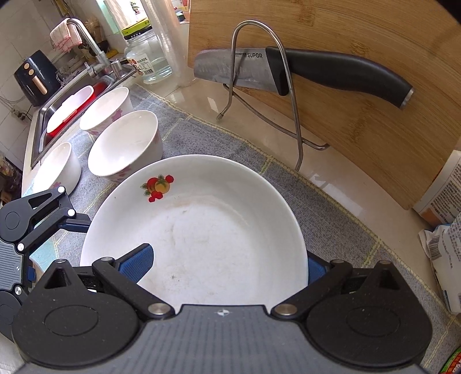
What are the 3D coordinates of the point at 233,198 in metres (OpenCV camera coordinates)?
(0.008, 0.001, 0.151)

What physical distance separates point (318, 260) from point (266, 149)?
0.560ft

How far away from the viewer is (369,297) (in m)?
0.054

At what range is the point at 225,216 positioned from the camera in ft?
0.502

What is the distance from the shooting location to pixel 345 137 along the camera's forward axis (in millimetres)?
153

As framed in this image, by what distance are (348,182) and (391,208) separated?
0.192 feet

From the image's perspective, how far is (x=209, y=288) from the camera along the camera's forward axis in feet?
0.444

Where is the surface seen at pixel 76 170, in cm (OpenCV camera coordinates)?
(-24.1, -4.3, 29.2)

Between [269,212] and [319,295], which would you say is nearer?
[319,295]

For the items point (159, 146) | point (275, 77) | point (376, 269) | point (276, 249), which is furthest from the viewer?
point (159, 146)

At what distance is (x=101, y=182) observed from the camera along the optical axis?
29.5cm

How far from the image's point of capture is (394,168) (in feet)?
0.407

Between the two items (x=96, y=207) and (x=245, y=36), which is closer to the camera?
(x=245, y=36)

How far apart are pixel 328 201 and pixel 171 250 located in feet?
0.514

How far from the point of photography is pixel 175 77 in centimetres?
36.3

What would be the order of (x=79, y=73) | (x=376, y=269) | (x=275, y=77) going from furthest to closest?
(x=79, y=73) → (x=275, y=77) → (x=376, y=269)

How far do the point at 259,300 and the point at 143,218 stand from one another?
0.353 feet

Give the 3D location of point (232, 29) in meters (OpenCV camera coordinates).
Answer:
(0.011, -0.195, 0.192)

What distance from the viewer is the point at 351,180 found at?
0.668ft

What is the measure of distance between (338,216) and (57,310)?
0.723ft

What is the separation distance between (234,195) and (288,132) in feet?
0.354

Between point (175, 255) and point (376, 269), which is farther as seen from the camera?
point (175, 255)

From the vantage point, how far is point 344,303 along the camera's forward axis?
0.175 ft
